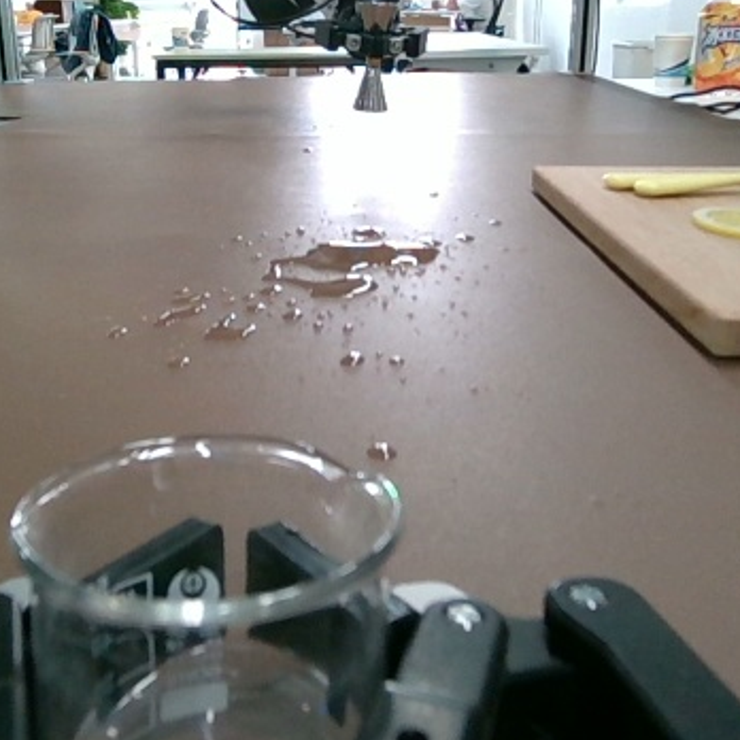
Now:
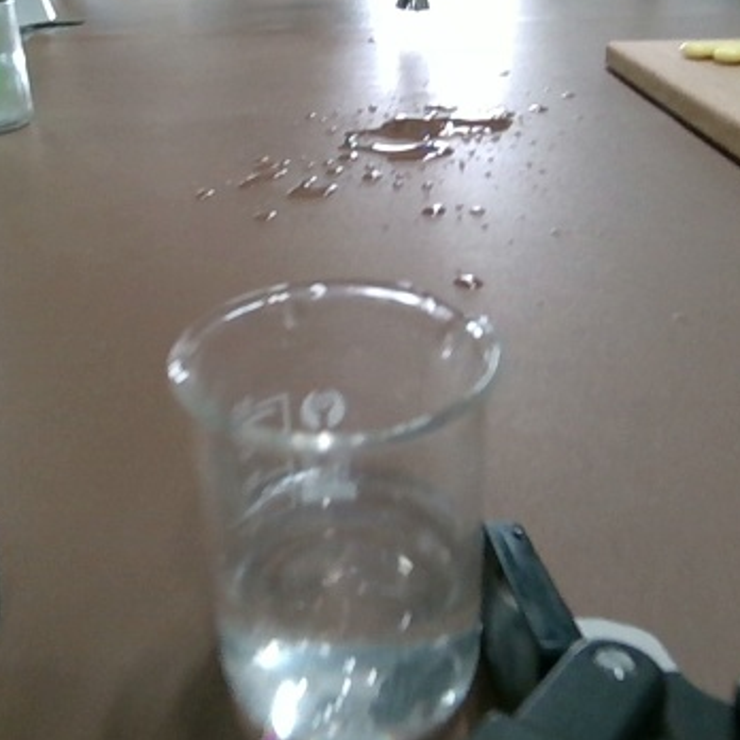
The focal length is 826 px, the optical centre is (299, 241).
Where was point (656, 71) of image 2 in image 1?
[579, 202]
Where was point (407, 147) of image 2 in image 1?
[331, 280]
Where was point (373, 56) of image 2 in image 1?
[306, 169]
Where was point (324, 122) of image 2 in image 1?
[250, 247]
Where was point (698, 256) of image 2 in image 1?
[615, 422]
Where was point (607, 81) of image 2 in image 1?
[534, 208]
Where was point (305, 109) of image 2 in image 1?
[232, 230]
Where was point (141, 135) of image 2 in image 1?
[61, 255]
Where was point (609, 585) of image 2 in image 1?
out of view
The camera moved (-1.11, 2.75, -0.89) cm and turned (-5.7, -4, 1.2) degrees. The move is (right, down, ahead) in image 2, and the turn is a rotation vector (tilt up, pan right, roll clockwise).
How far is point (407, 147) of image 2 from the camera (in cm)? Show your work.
In image 1: (331, 280)
Lens distortion: small
With the camera's turn undone = (331, 280) rotated by (5.7, 4, -1.2) degrees = (389, 196)
Shift in y = 196 - 147 = 49 px
Pixels from centre = 196 - 241 = -45 px
Depth = (focal length * move down - pixels from centre * move ahead) / shift = (826 * 2.75 - (-45) * (-0.89)) / 49 = (2271.5 - 40.05) / 49 = 2231.45 / 49 = 45.5 cm
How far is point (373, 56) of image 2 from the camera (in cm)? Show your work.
In image 1: (306, 169)
Lens distortion: small
With the camera's turn undone = (306, 169) rotated by (5.7, 4, -1.2) degrees = (362, 84)
Shift in y = 84 - 56 = 28 px
Pixels from centre = 84 - 241 = -157 px
Depth = (focal length * move down - pixels from centre * move ahead) / shift = (826 * 2.75 - (-157) * (-0.89)) / 28 = (2271.5 - 139.73) / 28 = 2131.77 / 28 = 76.1 cm
